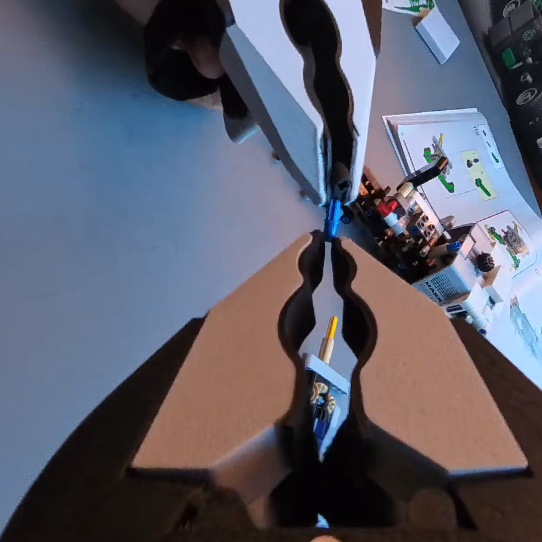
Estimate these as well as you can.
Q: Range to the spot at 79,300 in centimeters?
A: 21.0
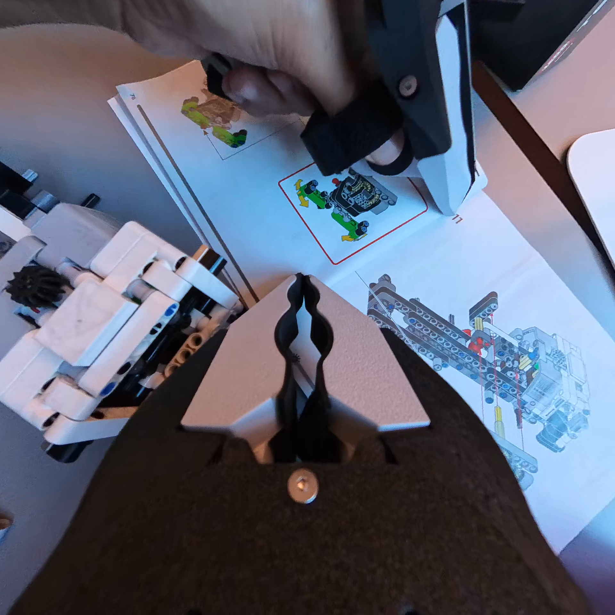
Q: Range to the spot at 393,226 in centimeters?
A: 16.5
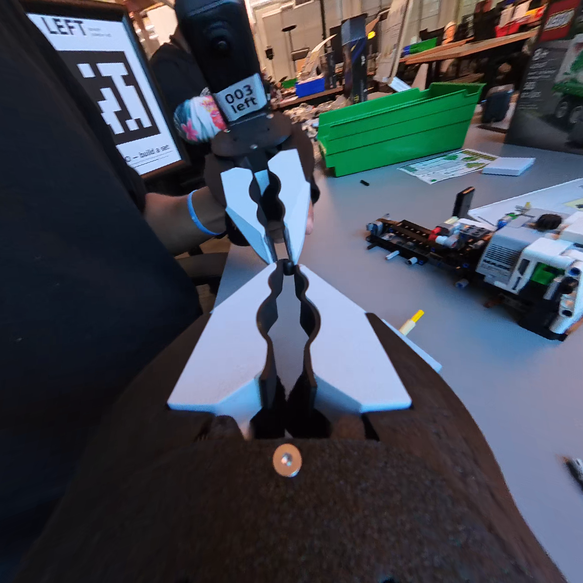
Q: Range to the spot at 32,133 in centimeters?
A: 18.2
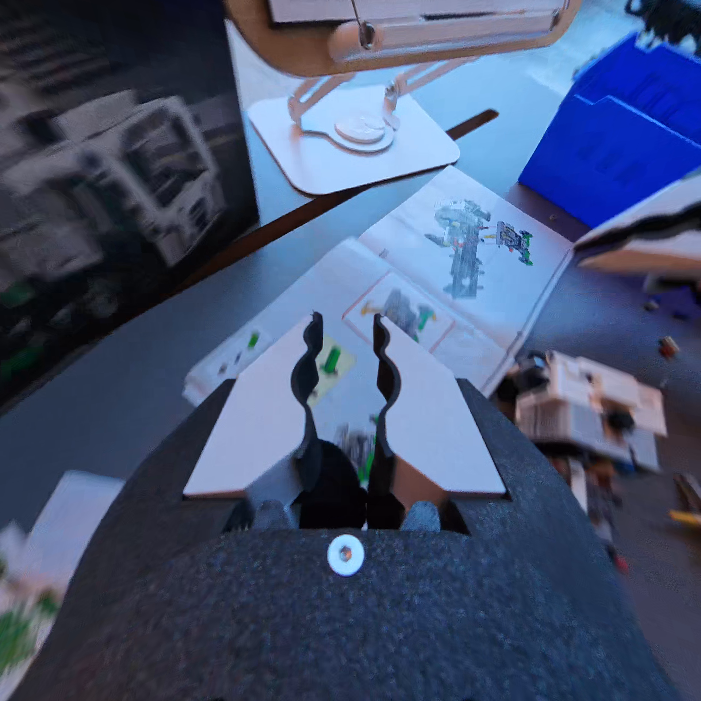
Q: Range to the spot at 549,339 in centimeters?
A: 27.2
